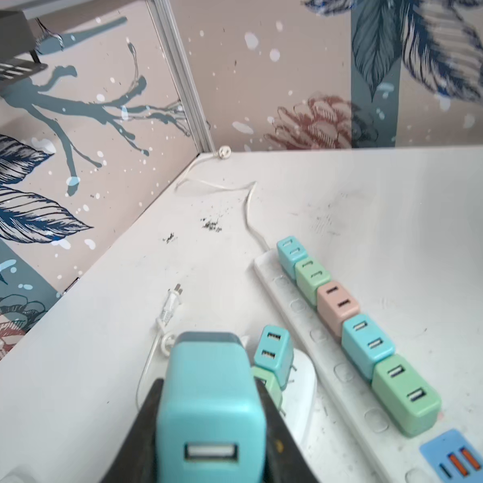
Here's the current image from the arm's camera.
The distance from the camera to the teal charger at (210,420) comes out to 0.064 m.
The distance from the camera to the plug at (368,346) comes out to 0.233 m.
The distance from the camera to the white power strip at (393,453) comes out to 0.214 m.
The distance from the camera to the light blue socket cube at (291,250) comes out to 0.337 m.
